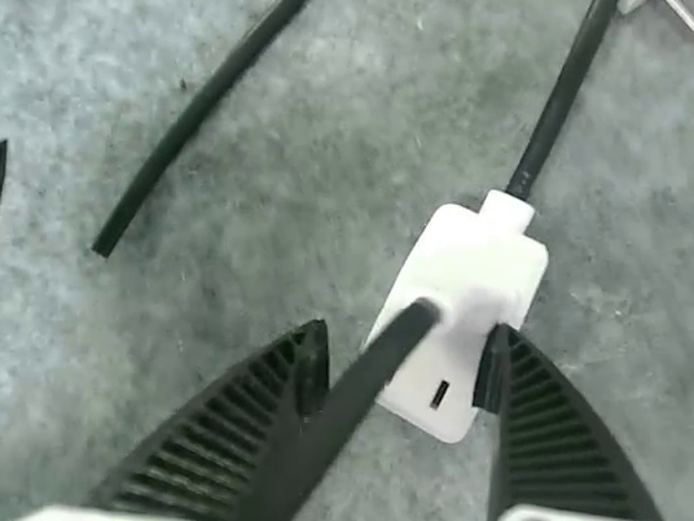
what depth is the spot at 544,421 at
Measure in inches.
3.8 inches
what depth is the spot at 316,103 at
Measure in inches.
6.1 inches
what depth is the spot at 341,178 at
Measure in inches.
6.1 inches
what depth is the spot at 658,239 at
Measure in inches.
5.5 inches
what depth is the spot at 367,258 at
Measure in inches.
6.0 inches
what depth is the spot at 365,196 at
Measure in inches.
6.0 inches
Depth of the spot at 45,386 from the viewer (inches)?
6.8 inches
